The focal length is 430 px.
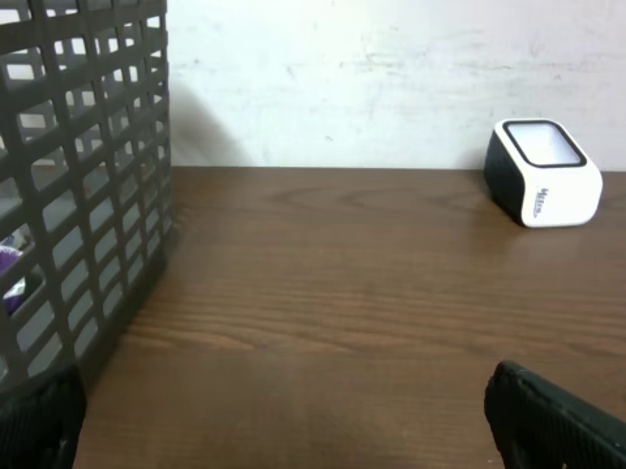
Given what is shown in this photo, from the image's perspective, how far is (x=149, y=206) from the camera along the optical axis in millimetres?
335

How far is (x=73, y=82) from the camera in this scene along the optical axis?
0.20m

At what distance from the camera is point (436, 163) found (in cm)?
62.4

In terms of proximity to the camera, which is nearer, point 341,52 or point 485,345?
point 485,345

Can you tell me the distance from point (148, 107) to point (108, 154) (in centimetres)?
6.6

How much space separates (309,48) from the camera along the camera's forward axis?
536 millimetres

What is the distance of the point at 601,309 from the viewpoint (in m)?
0.37

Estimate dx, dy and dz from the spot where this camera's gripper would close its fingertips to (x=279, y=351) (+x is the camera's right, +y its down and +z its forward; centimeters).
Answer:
(-1.8, 5.4, 22.2)

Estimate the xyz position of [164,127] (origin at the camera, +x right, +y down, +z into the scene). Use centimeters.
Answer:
(-12.2, -8.9, 34.1)

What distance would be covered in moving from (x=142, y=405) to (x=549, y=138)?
50.6 cm

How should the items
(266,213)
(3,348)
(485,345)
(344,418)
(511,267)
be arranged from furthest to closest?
(266,213), (511,267), (485,345), (344,418), (3,348)

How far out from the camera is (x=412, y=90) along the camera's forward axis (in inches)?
22.34

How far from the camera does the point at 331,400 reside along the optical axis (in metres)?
0.28

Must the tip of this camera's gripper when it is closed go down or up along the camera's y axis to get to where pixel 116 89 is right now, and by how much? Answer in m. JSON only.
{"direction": "up", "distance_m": 0.124}

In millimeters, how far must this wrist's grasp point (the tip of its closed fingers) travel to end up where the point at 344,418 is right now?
198

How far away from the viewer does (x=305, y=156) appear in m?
0.61

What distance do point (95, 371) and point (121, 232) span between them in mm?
103

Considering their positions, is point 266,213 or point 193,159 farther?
point 193,159

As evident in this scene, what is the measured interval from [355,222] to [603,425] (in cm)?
42.0

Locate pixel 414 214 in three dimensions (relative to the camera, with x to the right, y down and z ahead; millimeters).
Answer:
(117, -24, 505)

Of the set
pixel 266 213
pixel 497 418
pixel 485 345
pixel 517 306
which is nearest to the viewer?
pixel 497 418

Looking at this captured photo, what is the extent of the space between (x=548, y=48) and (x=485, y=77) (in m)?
0.08

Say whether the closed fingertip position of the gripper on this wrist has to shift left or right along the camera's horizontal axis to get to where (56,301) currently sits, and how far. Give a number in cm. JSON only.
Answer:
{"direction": "left", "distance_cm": 12.8}

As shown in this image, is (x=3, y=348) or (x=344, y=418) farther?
(x=344, y=418)

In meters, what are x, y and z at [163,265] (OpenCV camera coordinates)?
(-0.145, 0.030, 0.401)

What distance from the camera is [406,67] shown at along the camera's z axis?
21.74 inches

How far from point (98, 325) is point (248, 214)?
0.789 feet
